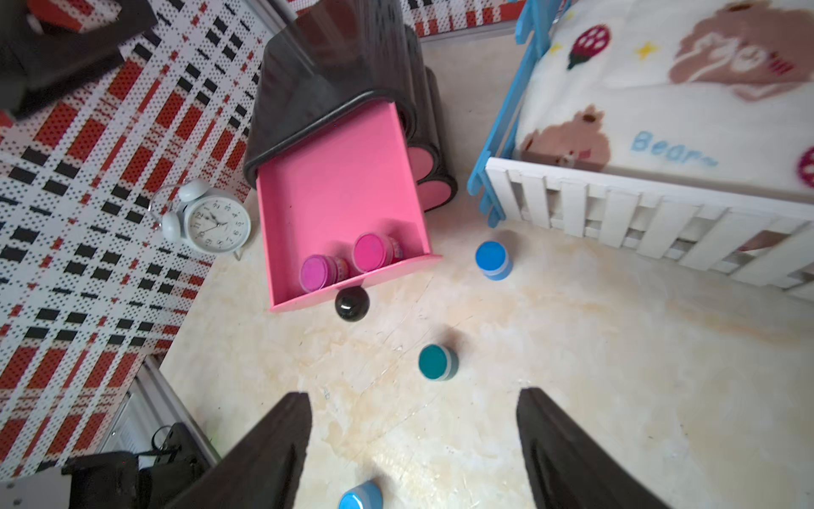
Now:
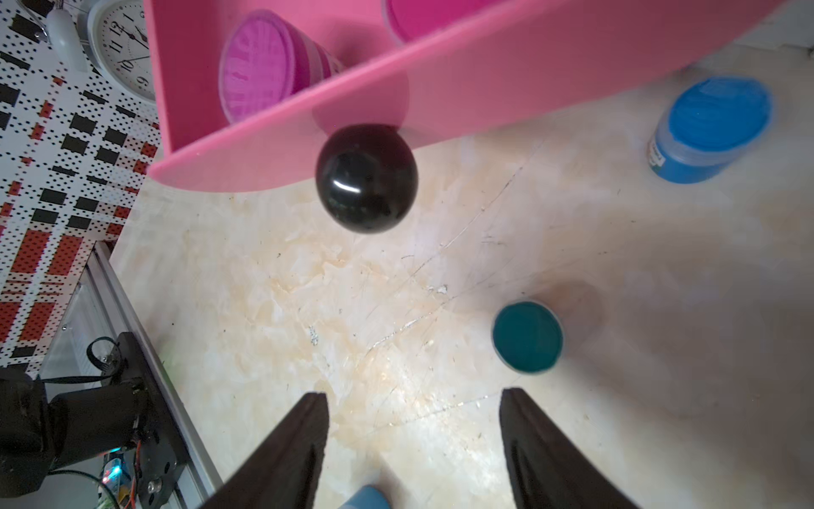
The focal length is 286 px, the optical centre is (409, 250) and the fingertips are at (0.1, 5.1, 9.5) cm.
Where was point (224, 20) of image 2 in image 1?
[293, 246]
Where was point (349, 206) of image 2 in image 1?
[346, 313]
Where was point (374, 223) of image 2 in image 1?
[354, 321]
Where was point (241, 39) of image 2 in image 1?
[308, 264]
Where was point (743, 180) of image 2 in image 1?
[517, 277]
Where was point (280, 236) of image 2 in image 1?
[301, 331]
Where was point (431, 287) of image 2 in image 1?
[394, 348]
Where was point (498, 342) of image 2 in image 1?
[423, 368]
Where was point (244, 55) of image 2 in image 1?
[310, 273]
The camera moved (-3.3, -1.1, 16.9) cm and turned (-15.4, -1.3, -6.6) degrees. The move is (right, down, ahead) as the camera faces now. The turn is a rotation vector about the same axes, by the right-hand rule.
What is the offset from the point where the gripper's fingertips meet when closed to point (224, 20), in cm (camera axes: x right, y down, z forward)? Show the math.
Match in image 1: (293, 246)
Lens distortion: small, but non-square pixels can throw off triangulation
Depth ≈ 12.7 cm
Right of the camera ≈ -8.3 cm
Down from the camera ≈ -9.6 cm
Offset = (right, down, depth) - fingertips = (-8.3, -9.6, 12.7) - (0.1, 5.1, 9.5) = (-8.4, -14.7, 3.2) cm
Would closing now pinch that exact spot? no
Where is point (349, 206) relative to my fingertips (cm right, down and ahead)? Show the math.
Match in image 1: (346, 313)
Lens distortion: small, but non-square pixels can throw off triangulation
Depth ≈ 7.9 cm
Right of the camera = (x - centre x) * depth / focal length = (349 - 409) * 7.9 / 286 = -1.7 cm
Down from the camera = (y - centre y) * depth / focal length = (206 - 250) * 7.9 / 286 = -1.2 cm
Offset = (right, down, depth) - fingertips = (-1.7, -1.2, 7.9) - (0.1, 5.1, 9.5) = (-1.8, -6.3, -1.6) cm
Would closing now pinch that exact spot? no
